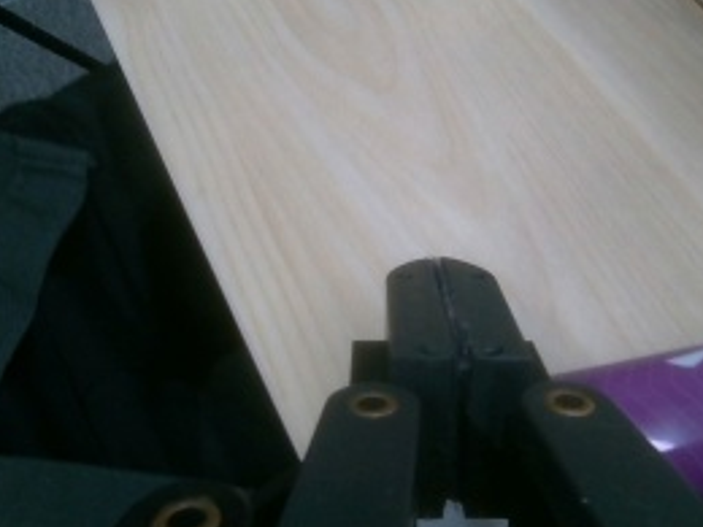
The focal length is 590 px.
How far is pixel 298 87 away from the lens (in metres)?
0.166

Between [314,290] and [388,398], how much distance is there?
0.233ft

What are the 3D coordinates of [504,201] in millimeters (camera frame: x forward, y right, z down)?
(144, 38, -15)

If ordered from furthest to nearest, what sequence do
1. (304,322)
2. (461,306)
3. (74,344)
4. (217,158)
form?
(74,344) → (217,158) → (304,322) → (461,306)

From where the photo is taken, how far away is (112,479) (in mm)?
224

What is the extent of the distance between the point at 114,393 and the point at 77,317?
1.43 inches

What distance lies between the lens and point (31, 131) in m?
0.281

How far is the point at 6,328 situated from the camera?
24.5 cm

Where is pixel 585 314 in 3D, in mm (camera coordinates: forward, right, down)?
(130, 53, 12)

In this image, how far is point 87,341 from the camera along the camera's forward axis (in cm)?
25.0

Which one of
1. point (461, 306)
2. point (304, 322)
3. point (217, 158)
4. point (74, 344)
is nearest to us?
point (461, 306)

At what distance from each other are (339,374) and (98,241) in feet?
0.570

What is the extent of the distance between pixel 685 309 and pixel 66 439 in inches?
8.84

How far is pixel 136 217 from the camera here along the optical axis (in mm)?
267

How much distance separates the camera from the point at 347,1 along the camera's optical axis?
0.581ft

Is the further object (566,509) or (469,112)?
(469,112)

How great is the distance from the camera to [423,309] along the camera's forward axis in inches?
3.50

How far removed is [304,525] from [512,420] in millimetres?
30

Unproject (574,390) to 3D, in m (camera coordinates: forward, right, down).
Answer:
(0.070, 0.027, 0.015)

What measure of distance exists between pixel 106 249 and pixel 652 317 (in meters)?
0.221

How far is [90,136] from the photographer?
10.91 inches

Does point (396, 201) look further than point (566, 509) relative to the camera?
Yes

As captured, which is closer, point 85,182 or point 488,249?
point 488,249
